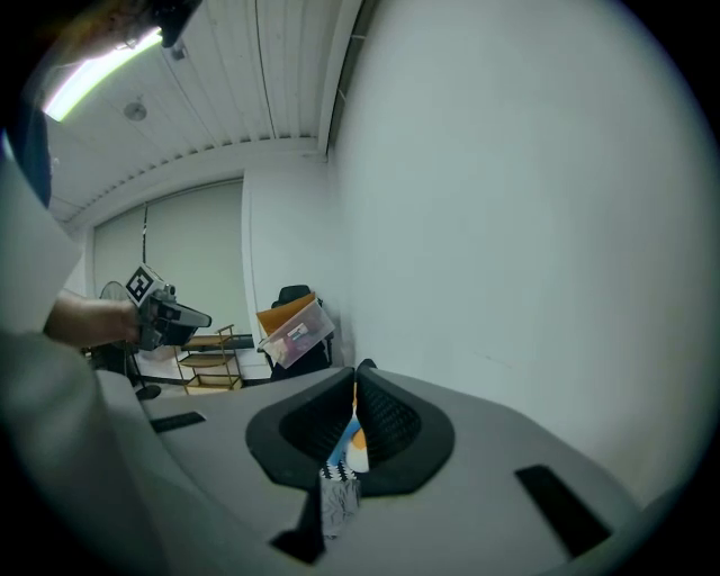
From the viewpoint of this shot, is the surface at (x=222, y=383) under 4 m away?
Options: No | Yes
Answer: Yes
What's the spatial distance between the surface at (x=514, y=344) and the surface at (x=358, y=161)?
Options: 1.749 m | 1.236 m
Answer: 1.236 m
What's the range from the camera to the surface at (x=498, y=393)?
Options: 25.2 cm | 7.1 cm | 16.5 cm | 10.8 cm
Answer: 25.2 cm
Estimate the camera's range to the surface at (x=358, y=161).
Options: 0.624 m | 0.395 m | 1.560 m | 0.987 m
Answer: 0.987 m
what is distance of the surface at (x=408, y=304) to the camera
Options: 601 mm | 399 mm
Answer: 601 mm
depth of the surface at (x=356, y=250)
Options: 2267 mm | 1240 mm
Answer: 1240 mm
